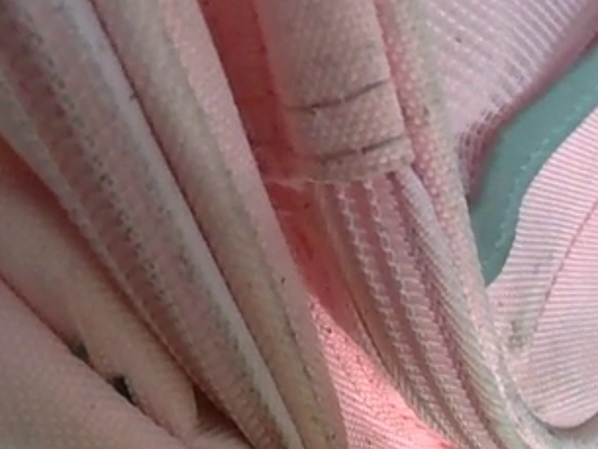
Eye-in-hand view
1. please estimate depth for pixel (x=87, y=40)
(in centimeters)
6.5 centimeters
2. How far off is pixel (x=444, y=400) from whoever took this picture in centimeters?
10.4 centimeters
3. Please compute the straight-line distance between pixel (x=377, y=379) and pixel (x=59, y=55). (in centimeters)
6.0 centimeters
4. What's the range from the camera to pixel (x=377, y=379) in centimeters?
10.2 centimeters
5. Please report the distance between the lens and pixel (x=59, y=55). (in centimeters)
6.4 centimeters
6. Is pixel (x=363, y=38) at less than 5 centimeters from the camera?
nope
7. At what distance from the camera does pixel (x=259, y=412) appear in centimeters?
8.0 centimeters
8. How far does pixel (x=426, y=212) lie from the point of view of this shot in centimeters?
8.8 centimeters
